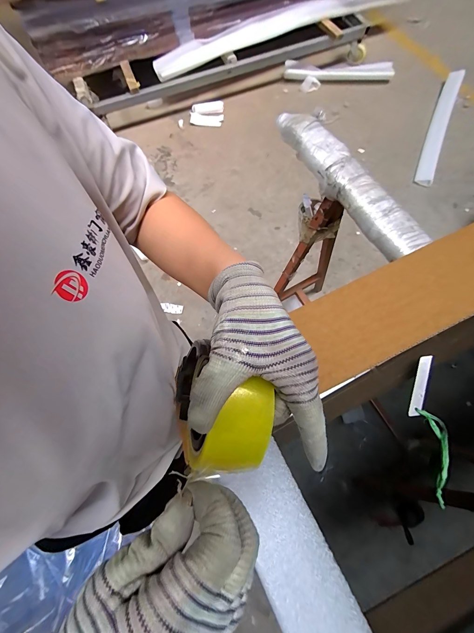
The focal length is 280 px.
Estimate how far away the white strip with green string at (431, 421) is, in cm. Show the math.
Edges: (417, 364), (444, 507)
Physical size ≈ 21.9 cm
Apparent size = √((444 − 417)² + (507 − 364)²) = 146 px
Depth = focal length × physical size ÷ apparent size = 280 × 21.9 ÷ 146 = 42.0 cm
